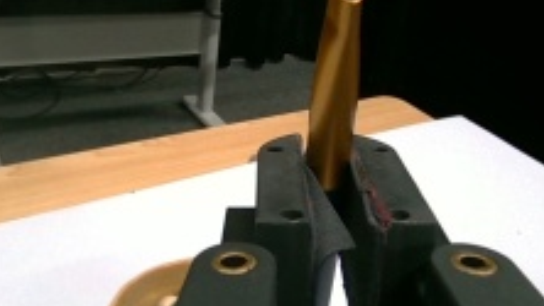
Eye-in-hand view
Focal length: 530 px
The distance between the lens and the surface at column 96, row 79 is 84.3 inches.
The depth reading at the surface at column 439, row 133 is 22.5 inches.
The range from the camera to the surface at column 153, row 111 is 78.6 inches.
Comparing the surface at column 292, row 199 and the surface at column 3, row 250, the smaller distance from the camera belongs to the surface at column 292, row 199.
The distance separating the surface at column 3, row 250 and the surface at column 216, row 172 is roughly 6.8 inches.
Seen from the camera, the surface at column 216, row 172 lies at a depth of 17.6 inches.
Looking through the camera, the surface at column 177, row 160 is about 19.2 inches away.
